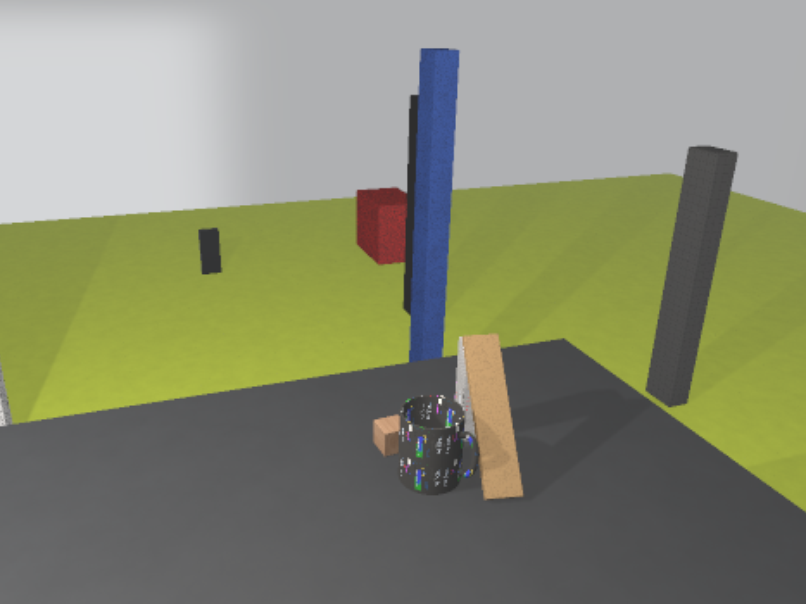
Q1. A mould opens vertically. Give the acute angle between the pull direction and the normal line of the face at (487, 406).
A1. 48 deg

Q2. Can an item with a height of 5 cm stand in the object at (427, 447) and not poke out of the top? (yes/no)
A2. Yes

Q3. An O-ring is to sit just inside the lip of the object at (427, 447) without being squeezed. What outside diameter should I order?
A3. 9 cm

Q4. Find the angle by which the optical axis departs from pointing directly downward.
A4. 67 deg

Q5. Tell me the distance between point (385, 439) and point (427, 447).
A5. 11 cm

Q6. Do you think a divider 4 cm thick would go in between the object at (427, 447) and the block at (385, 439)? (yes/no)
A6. No

